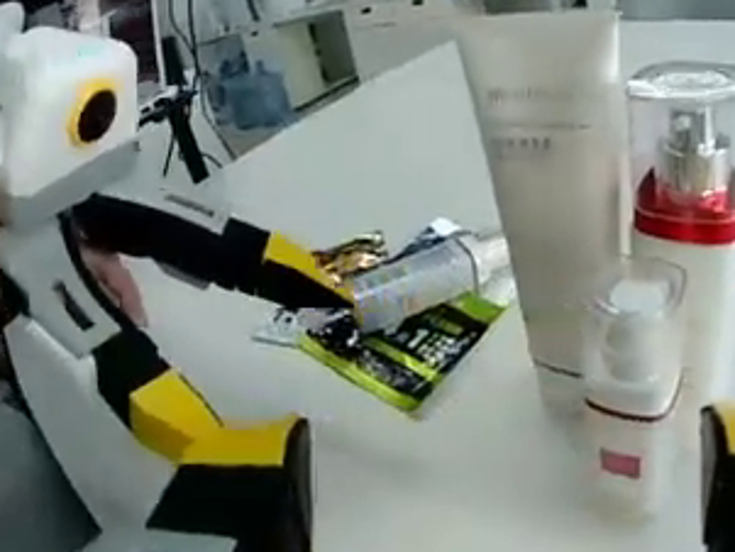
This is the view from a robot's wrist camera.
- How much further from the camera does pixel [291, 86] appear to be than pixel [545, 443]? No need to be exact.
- 3.43 m
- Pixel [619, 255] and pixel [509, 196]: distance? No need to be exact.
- 0.05 m
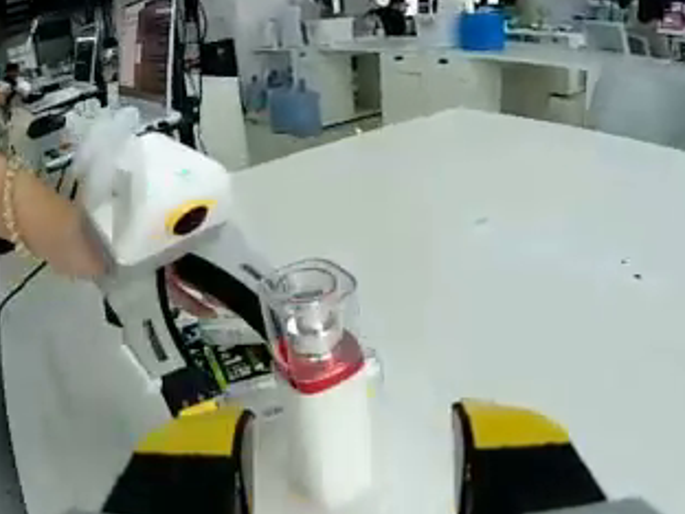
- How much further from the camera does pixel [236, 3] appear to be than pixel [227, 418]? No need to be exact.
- 3.73 m
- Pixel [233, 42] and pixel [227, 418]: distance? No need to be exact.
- 4.52 m
